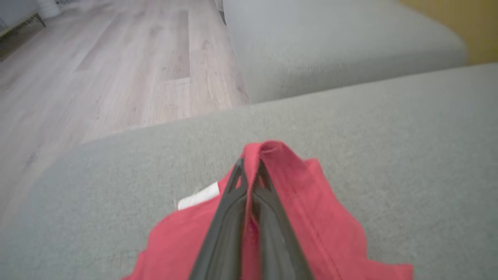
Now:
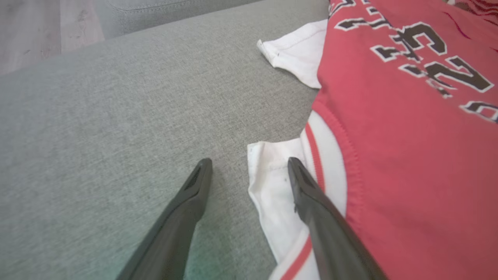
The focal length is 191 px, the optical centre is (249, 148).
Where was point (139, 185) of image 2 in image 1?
[412, 243]
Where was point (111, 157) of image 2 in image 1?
[383, 216]
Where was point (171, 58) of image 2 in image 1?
[387, 137]
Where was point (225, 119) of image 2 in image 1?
[456, 204]
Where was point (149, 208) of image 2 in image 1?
[426, 262]
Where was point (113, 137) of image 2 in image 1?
[377, 200]
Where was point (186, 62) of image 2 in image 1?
[401, 144]
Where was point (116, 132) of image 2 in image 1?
[377, 196]
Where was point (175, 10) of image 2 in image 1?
[328, 70]
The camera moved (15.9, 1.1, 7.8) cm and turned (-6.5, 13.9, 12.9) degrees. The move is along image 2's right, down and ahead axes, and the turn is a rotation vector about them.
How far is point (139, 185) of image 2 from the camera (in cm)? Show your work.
In image 1: (412, 243)
Lens distortion: too large to triangulate
Depth ≈ 9.9 cm
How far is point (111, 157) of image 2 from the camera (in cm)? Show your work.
In image 1: (383, 216)
Lens distortion: small
With the camera's turn undone = (383, 216) rotated by (6.5, -13.9, -12.9) degrees = (328, 164)
Parallax in x = 328 - 111 = 217 px
Pixels from centre = 328 - 249 = 79 px
Depth = (focal length × move right - pixels from centre × move ahead) / parallax = (191 × 15.9 - 79 × 7.8) / 217 = (3036.9 - 616.2) / 217 = 2420.7 / 217 = 11.2 cm
